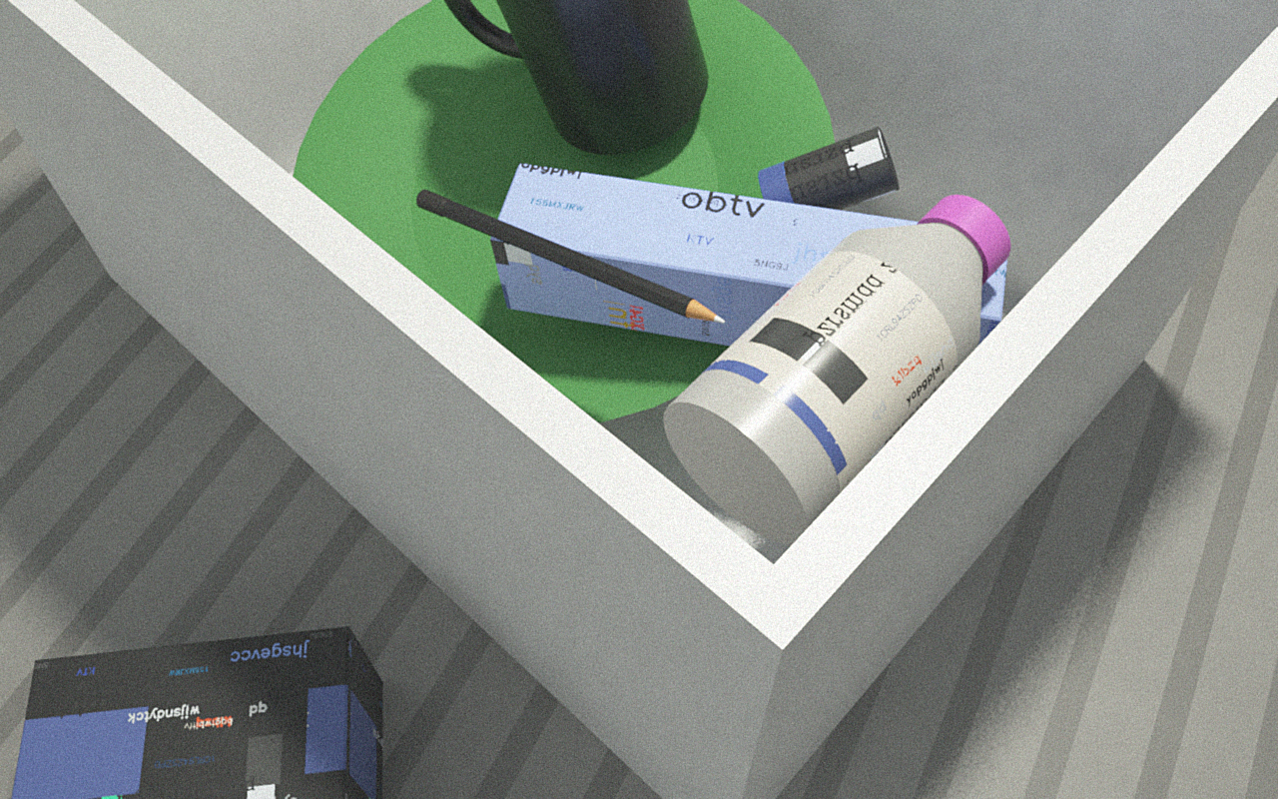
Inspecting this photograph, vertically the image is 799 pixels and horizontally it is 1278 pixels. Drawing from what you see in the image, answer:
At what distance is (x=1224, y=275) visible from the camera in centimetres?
56.6

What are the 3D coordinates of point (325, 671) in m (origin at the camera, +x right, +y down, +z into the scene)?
(-0.108, 0.094, 0.400)

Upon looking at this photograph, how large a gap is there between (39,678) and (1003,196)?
43.1 cm

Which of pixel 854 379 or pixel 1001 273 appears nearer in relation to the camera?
pixel 854 379

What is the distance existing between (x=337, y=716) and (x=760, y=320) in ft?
0.639

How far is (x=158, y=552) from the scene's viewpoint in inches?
19.40

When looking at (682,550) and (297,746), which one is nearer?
(682,550)

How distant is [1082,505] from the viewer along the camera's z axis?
19.70 inches

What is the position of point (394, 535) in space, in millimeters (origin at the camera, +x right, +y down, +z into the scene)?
(-101, 56, 478)

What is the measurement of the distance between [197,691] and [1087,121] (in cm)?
39.6

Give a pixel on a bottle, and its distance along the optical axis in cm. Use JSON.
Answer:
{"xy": [837, 368], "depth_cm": 33.4}

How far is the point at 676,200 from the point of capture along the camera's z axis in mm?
427

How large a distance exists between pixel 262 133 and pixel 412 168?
106 mm

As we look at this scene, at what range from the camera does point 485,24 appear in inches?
19.85

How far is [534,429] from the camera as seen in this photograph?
268 mm

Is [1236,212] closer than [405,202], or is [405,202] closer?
[1236,212]

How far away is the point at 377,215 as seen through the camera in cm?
50.5

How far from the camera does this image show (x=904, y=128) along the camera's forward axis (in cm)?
53.4
